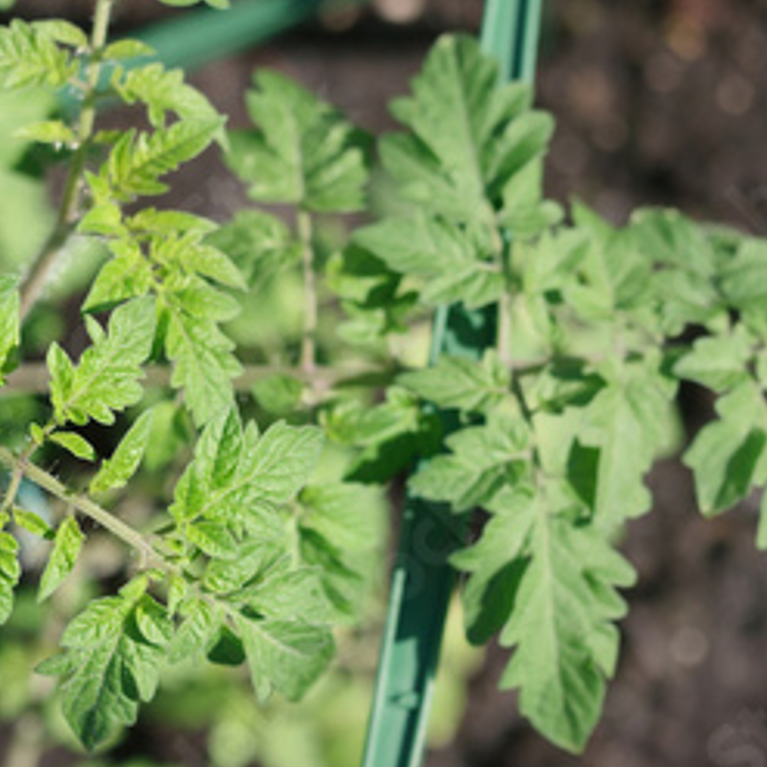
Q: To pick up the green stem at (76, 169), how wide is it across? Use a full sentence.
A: The estimated width of the green stem at (76, 169) is 0.004 meters.
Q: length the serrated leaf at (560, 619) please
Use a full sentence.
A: A ruler laid along the serrated leaf at (560, 619) would read about 0.070 meters.
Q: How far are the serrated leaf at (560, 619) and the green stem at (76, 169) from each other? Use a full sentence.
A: The direct distance between the serrated leaf at (560, 619) and the green stem at (76, 169) works out to 0.182 meters.
